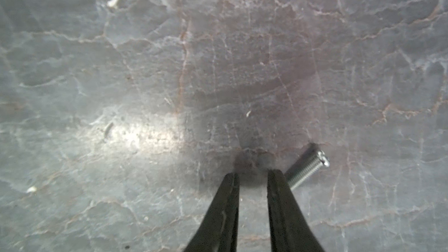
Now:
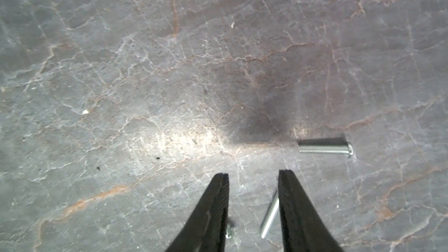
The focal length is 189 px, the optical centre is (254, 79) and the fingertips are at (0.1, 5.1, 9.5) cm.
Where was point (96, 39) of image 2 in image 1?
[64, 104]
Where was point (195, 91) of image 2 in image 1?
[189, 179]
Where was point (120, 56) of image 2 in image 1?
[96, 129]
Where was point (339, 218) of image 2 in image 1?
out of view
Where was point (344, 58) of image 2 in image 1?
[357, 161]
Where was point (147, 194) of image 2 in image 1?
out of view
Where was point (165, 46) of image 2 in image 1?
[161, 125]
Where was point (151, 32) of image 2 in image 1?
[145, 107]
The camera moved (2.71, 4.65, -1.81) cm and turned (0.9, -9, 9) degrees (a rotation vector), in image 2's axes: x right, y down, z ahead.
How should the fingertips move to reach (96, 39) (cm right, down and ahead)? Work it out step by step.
In image 1: (64, 104)
Lens distortion: small
Corrected for the turn = (64, 104) rotated by (-0.9, 9, -9) degrees = (121, 127)
Shift in y = 127 - 39 = 88 px
Pixels from centre = 127 - 79 = 48 px
Depth = (focal length * move down - pixels from centre * move ahead) / shift = (189 * 4.65 - 48 * (-1.81)) / 88 = (878.85 - (-86.88)) / 88 = 965.73 / 88 = 11.0 cm
Right of the camera = (x - centre x) * depth / focal length = (96 - 254) * 11.0 / 189 = -9.2 cm
Down from the camera = (y - centre y) * depth / focal length = (39 - 79) * 11.0 / 189 = -2.3 cm
From the fingertips = (right, down, depth) - fingertips = (-9.2, -2.3, 11.0) - (0.1, 5.1, 9.5) = (-9.3, -7.4, 1.5) cm
If I closed now, would that point be between the fingertips? no
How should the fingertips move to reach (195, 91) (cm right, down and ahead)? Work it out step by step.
In image 1: (189, 179)
Lens distortion: small
Corrected for the turn = (189, 179) rotated by (-0.9, 9, -9) degrees = (236, 186)
Shift in y = 186 - 91 = 95 px
Pixels from centre = 186 - 79 = 107 px
Depth = (focal length * move down - pixels from centre * move ahead) / shift = (189 * 4.65 - 107 * (-1.81)) / 95 = (878.85 - (-193.67)) / 95 = 1072.52 / 95 = 11.3 cm
Right of the camera = (x - centre x) * depth / focal length = (195 - 254) * 11.3 / 189 = -3.5 cm
Down from the camera = (y - centre y) * depth / focal length = (91 - 79) * 11.3 / 189 = 0.7 cm
From the fingertips = (right, down, depth) - fingertips = (-3.5, 0.7, 11.3) - (0.1, 5.1, 9.5) = (-3.6, -4.4, 1.8) cm
If I closed now, would that point be between the fingertips? no
